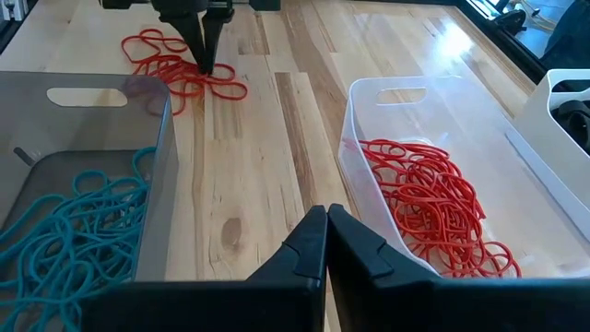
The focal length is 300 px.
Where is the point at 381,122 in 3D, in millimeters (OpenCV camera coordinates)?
(96, -54, 360)

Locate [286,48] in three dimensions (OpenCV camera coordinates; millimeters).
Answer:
(-21, -171, 432)

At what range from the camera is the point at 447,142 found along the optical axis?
1.162 feet

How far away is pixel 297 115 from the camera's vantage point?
348 mm

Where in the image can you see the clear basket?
(370,101)

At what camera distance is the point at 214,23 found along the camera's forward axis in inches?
12.61

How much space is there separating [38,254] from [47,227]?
0.018 meters

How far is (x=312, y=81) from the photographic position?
391 mm

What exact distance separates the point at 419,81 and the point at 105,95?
332 mm

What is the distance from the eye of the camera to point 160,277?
0.208 metres

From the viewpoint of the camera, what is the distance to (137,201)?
240mm

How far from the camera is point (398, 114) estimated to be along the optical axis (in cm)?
37.3

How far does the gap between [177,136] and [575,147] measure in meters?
0.398

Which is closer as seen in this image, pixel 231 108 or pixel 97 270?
pixel 97 270

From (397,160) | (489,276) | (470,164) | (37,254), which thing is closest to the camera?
(37,254)

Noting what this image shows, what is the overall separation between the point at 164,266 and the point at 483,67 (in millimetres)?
519

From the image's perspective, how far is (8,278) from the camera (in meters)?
0.201

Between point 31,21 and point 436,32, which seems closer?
point 31,21
